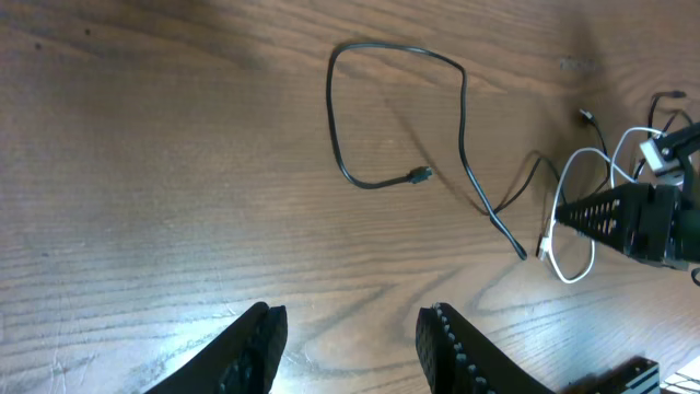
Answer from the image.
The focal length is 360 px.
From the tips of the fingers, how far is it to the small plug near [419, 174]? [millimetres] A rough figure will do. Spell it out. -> Two hundred forty-eight millimetres
